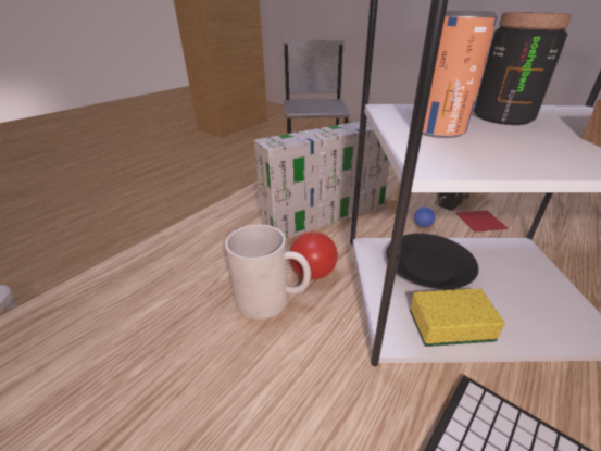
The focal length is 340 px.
For this image, determine the depth of the sponge located at (455, 317).
43.2 cm.
What depth does the camera see the tile located at (481, 221) at?
71.6 cm.
Let me know the depth of the can located at (458, 72).
34.4 cm.
Measure how far the tile located at (481, 221) and the sponge located at (455, 317) are from each other.
36.6 cm.
quick q: the surface at (377, 335) under 23 cm from the cam?
No.
